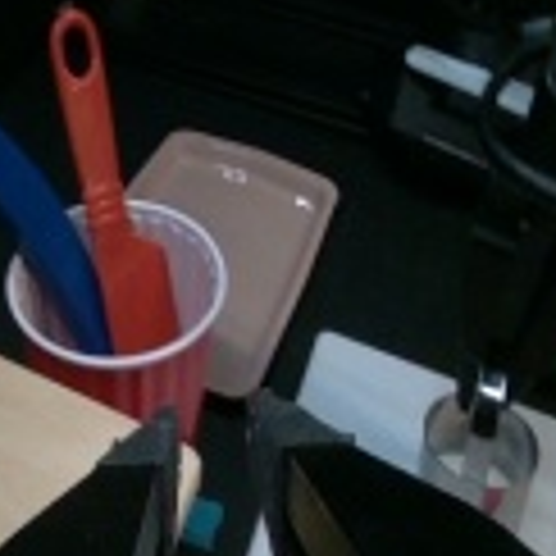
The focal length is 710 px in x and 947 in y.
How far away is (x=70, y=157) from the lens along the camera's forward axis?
57.6cm

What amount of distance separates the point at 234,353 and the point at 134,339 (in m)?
0.117

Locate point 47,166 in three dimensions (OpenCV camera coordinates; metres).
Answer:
(-0.186, -0.068, 0.562)

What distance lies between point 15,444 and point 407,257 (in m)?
0.348

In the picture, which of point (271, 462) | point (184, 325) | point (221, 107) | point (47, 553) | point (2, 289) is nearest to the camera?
point (47, 553)

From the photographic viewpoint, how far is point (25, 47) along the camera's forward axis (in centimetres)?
67.0

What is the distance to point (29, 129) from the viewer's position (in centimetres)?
59.3

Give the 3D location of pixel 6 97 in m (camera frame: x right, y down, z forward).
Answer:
(-0.245, -0.122, 0.624)

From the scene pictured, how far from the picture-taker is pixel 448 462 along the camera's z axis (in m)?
0.350

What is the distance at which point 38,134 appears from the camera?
1.940ft

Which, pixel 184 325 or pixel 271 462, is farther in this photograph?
pixel 184 325

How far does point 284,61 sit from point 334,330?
1.012ft

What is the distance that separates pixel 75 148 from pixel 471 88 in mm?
349

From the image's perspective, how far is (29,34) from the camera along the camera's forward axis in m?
0.679

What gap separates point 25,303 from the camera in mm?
305

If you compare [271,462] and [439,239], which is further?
[439,239]

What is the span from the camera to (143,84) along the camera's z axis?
663mm

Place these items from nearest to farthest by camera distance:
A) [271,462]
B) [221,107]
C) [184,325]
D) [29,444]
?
[271,462] → [29,444] → [184,325] → [221,107]

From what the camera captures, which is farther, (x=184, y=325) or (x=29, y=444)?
(x=184, y=325)

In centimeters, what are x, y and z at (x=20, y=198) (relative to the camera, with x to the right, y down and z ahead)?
(-11.3, -2.6, 30.2)

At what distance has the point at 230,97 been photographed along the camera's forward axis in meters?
0.665

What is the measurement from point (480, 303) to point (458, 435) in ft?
0.210

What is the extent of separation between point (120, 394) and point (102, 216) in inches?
2.94
